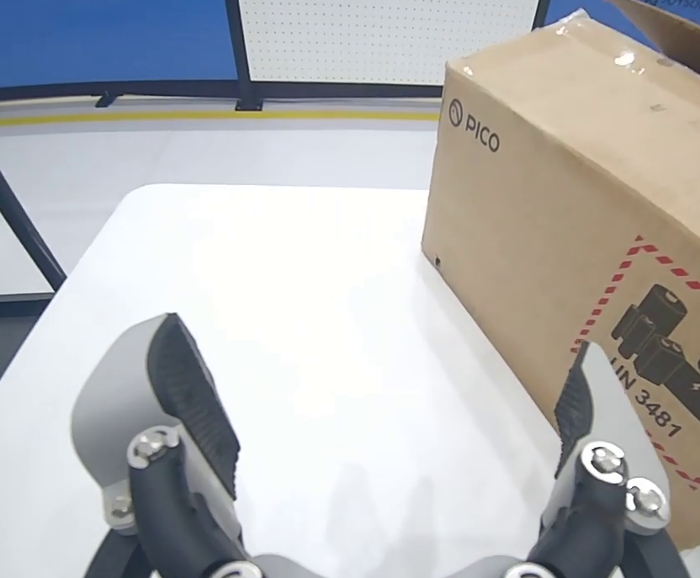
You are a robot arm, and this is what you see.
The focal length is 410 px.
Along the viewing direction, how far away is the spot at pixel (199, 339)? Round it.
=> 0.3 meters from the camera.
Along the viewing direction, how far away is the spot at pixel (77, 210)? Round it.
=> 1.6 meters from the camera.
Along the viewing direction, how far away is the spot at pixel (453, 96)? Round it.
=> 0.3 meters from the camera.
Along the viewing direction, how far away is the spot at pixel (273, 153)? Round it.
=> 1.9 meters from the camera.
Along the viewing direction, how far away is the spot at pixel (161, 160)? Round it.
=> 1.9 meters from the camera.
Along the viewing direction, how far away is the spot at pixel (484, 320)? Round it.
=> 0.3 meters from the camera.
